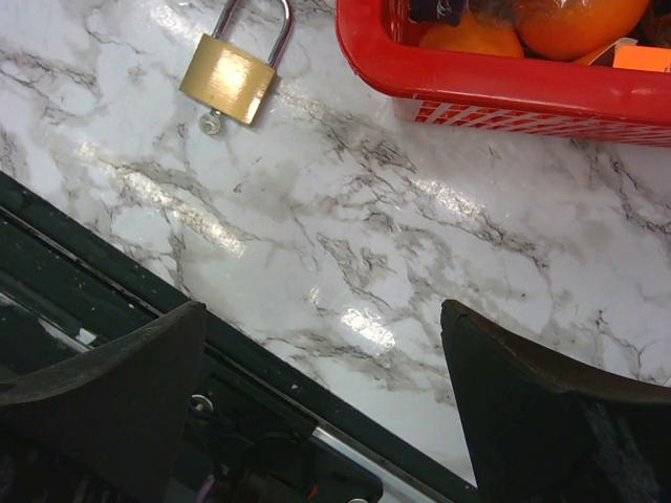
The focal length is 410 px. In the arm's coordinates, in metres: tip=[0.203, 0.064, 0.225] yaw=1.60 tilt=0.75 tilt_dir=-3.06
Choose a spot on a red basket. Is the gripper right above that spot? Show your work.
Red basket: at (503, 84)
Spot straight below the gripper: (343, 246)
Error right in the picture: about 0.055 m
Error up in the picture: about 0.071 m
Picture right, in the arm's axes = (cos(yaw), sin(yaw)) = (cos(1.60), sin(1.60)) = (-0.029, 1.000)
Picture up, in the arm's axes = (-sin(yaw), cos(yaw)) = (-1.000, -0.029)
Move = error right * picture right + error up * picture up = 0.055 * (-0.029, 1.000) + 0.071 * (-1.000, -0.029) = (-0.073, 0.053) m
Target = tip + move = (0.203, 0.064) + (-0.073, 0.053) = (0.130, 0.117) m
Distance to move = sqrt((-0.073)^2 + 0.053^2) = 0.090 m
Lined up (within 0.02 m)? 0.090 >= 0.02, so no
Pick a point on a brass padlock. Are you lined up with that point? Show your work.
Brass padlock: at (233, 75)
Spot straight below the gripper: (343, 246)
Error right in the picture: about -0.087 m
Error up in the picture: about 0.142 m
Picture right, in the arm's axes = (cos(yaw), sin(yaw)) = (cos(1.60), sin(1.60)) = (-0.029, 1.000)
Picture up, in the arm's axes = (-sin(yaw), cos(yaw)) = (-1.000, -0.029)
Move = error right * picture right + error up * picture up = -0.087 * (-0.029, 1.000) + 0.142 * (-1.000, -0.029) = (-0.139, -0.091) m
Target = tip + move = (0.203, 0.064) + (-0.139, -0.091) = (0.064, -0.027) m
Distance to move = sqrt((-0.139)^2 + (-0.091)^2) = 0.166 m
Lined up (within 0.02 m)? 0.166 >= 0.02, so no
